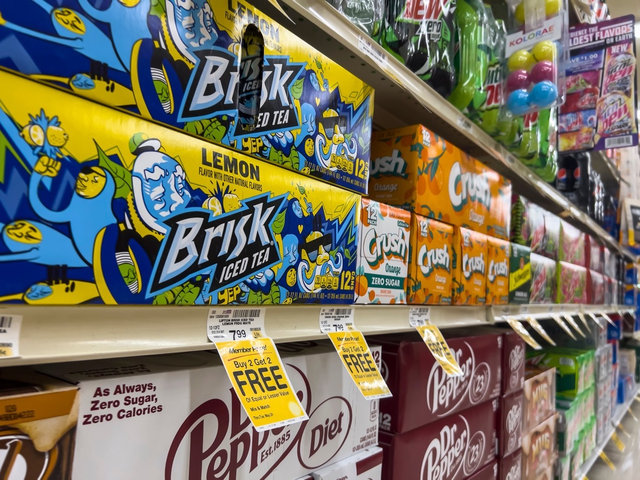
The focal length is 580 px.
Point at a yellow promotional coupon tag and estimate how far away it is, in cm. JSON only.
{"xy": [254, 367], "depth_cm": 56.0}
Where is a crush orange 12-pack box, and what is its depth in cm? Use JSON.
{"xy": [438, 181], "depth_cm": 93.1}
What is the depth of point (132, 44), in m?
0.47
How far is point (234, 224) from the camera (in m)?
0.55
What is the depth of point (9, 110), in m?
0.41
